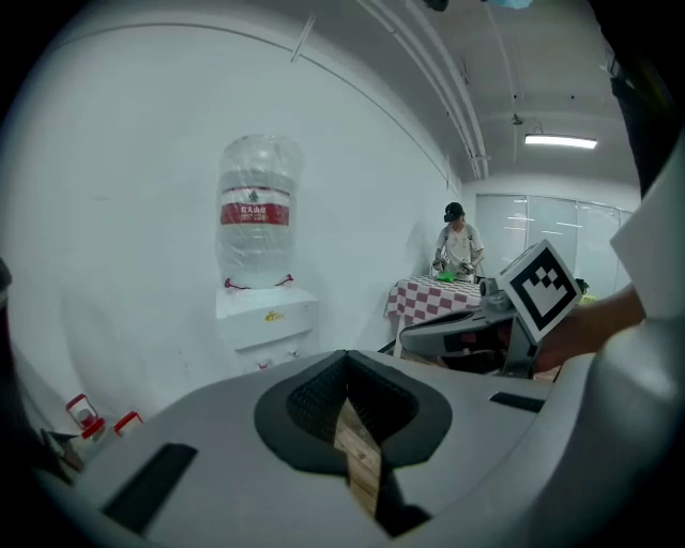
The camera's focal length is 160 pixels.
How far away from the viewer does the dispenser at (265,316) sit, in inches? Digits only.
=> 15.4
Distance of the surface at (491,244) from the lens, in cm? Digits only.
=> 264.8
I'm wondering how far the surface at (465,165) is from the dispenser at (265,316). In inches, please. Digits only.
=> 173.8
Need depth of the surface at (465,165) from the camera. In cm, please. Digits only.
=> 264.7
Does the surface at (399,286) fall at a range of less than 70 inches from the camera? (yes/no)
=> Yes.
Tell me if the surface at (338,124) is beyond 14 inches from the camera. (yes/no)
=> Yes.
